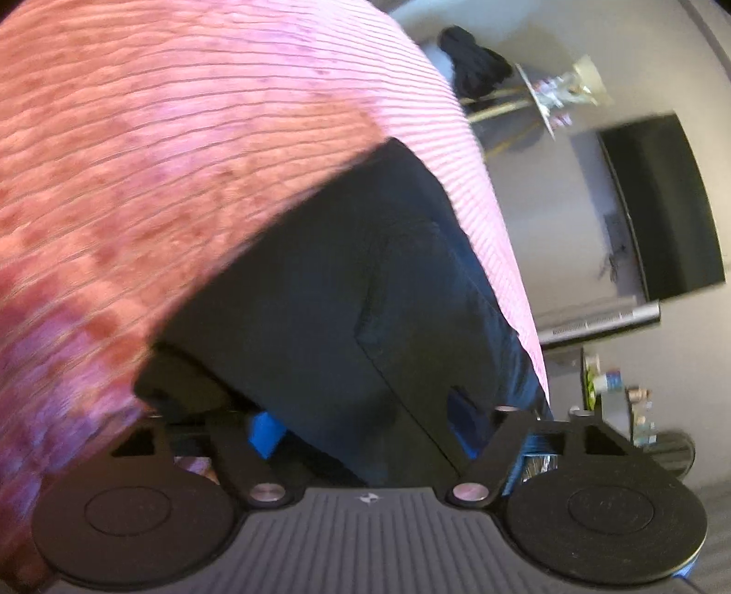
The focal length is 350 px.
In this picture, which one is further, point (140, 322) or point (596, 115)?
point (596, 115)

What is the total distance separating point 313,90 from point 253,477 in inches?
10.66

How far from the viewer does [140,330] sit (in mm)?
113

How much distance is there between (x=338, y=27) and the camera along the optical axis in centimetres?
30.5

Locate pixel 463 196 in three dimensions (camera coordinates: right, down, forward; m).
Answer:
(0.133, -0.139, 0.452)

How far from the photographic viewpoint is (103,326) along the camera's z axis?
101 mm

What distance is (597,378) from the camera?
1.619m

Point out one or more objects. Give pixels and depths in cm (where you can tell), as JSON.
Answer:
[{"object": "pink ribbed bedspread", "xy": [181, 136], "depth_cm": 14.6}, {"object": "wall TV", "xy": [666, 206]}, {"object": "soundbar", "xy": [601, 326], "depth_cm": 145.0}]

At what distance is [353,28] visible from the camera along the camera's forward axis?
33.5 cm

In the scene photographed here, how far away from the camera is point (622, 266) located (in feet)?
5.141

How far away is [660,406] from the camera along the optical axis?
1.431 meters

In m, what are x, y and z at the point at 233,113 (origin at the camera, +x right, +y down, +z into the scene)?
(-0.078, -0.109, 0.175)

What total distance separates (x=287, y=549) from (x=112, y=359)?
0.100 meters

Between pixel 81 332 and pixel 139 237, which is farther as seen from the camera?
pixel 139 237

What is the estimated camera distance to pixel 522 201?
71.19 inches

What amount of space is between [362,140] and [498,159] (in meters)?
1.853

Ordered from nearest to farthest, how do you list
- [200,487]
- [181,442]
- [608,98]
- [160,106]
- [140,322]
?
[200,487], [181,442], [140,322], [160,106], [608,98]

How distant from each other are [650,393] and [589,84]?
1.748 metres
